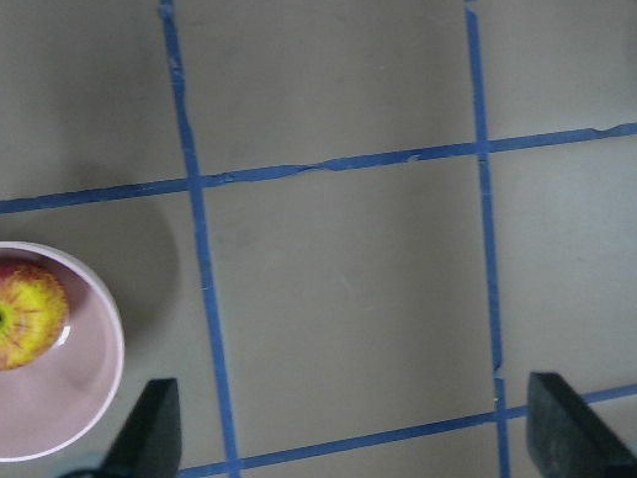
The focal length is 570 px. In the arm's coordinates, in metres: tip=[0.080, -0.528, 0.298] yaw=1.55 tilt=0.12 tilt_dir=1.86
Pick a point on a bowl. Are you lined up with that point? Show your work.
Bowl: at (95, 378)
Where the gripper would land: (281, 235)
Offset right in the picture: about -0.141 m
Offset up in the picture: about -0.098 m
Picture right, in the arm's axes = (cos(yaw), sin(yaw)) = (cos(1.55), sin(1.55)) = (0.021, 1.000)
Picture up, in the arm's axes = (-sin(yaw), cos(yaw)) = (-1.000, 0.021)
Move = offset right * picture right + offset up * picture up = -0.141 * (0.021, 1.000) + (-0.098) * (-1.000, 0.021) = (0.095, -0.143) m
Goal = tip + move = (0.080, -0.528) + (0.095, -0.143) = (0.175, -0.671) m
Length of the move = sqrt(0.095^2 + (-0.143)^2) = 0.172 m
Lined up (within 0.02 m)? 0.172 >= 0.02, so no
